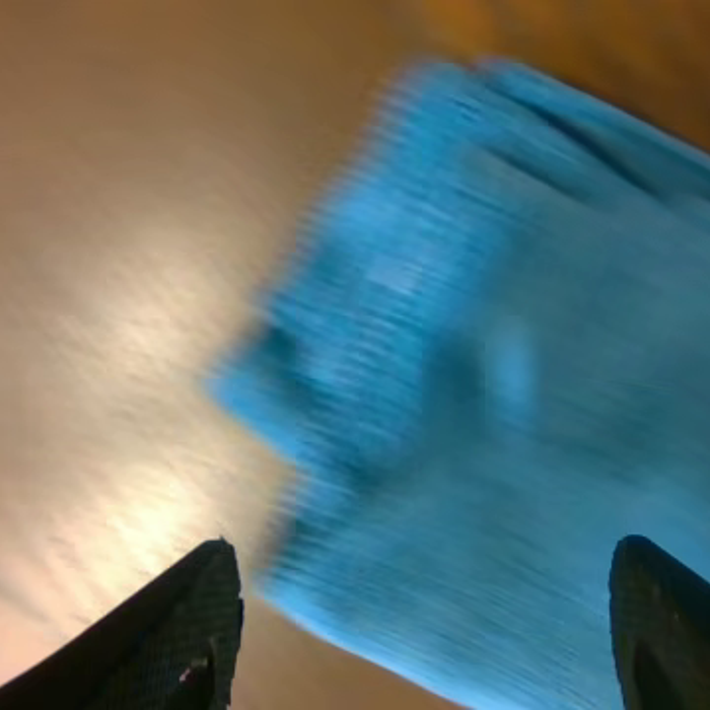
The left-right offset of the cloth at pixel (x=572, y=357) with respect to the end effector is 38mm to the right.
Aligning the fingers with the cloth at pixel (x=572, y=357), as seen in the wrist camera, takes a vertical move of 5mm up.
